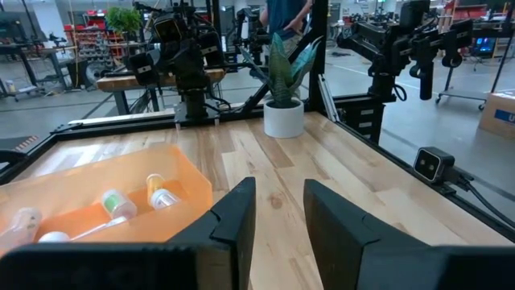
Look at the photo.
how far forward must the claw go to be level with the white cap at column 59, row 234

0.168 meters

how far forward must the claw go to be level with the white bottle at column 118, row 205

0.221 meters

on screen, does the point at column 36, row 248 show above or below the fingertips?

below

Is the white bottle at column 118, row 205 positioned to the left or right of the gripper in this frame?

left

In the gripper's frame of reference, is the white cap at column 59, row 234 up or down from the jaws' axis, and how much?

0.157 meters down

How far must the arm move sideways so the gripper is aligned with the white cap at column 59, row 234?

0.260 meters left

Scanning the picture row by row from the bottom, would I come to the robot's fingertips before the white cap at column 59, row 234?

no

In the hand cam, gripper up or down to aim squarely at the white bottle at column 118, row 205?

down

